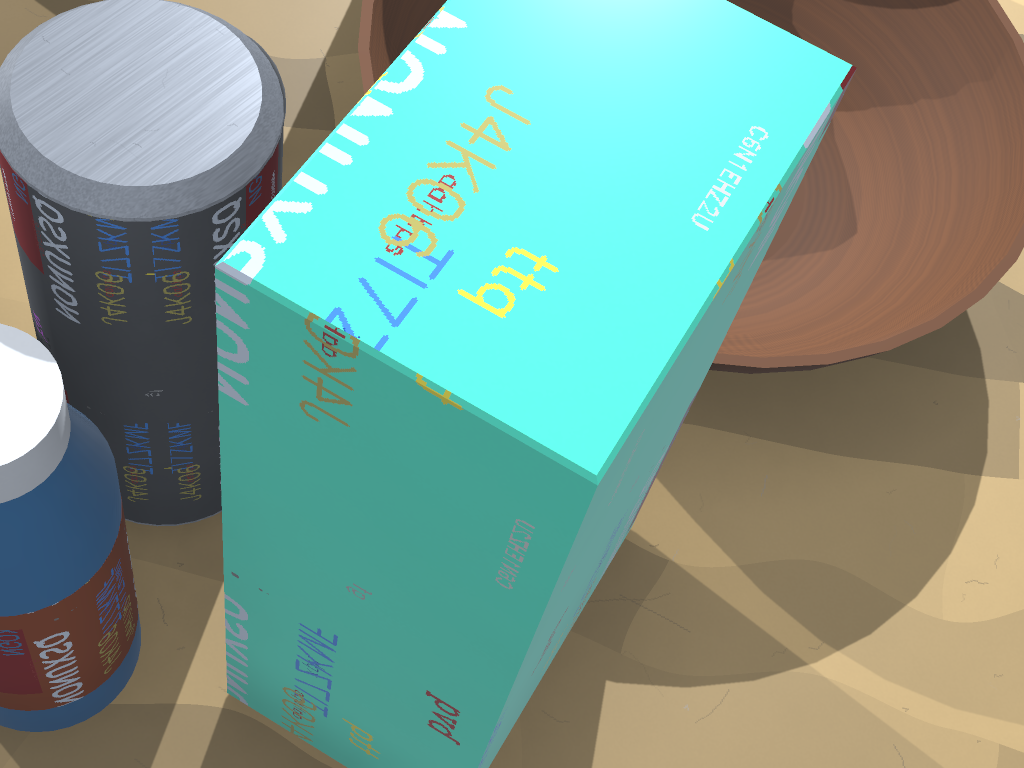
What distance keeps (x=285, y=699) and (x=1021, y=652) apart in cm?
19.1

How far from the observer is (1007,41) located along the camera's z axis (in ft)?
1.476

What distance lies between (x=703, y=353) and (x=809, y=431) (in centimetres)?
15.6

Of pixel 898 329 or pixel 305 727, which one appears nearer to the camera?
pixel 305 727

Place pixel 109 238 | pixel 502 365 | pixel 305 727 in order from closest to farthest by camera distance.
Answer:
1. pixel 502 365
2. pixel 109 238
3. pixel 305 727

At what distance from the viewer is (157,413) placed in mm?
333

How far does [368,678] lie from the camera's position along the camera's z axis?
12.12 inches

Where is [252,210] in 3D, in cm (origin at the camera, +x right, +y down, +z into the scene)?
(-4.9, -3.3, 29.1)

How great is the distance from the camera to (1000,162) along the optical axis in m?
0.440

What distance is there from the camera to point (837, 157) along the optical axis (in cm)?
47.3

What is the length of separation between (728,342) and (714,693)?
0.313 ft

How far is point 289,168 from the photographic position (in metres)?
0.447

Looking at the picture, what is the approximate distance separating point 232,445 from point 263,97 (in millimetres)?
70

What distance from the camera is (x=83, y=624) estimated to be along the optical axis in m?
0.315

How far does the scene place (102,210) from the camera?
0.273 m

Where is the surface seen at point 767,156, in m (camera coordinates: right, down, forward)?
(0.040, -0.035, 0.240)

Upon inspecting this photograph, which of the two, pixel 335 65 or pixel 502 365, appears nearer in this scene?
pixel 502 365
